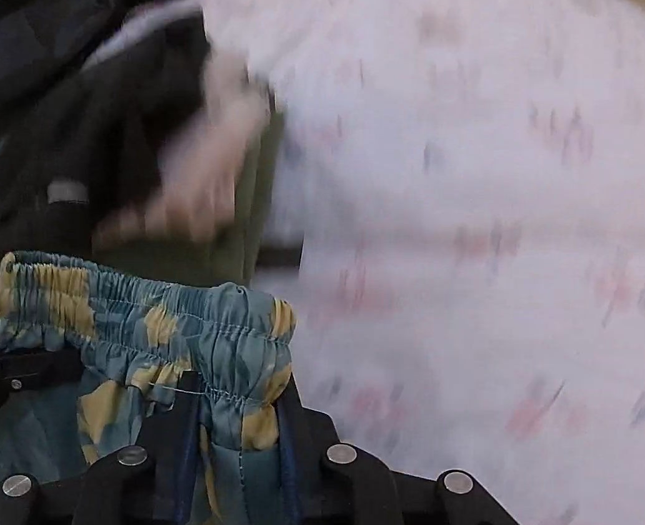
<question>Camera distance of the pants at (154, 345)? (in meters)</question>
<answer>0.106</answer>
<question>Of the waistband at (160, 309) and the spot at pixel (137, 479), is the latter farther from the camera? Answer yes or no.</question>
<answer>No</answer>
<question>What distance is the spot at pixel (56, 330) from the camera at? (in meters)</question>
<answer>0.115</answer>
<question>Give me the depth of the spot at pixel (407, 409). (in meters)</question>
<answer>0.185</answer>
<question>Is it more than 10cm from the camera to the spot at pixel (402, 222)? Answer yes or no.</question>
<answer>Yes</answer>
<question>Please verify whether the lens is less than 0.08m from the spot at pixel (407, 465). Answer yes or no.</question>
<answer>No</answer>
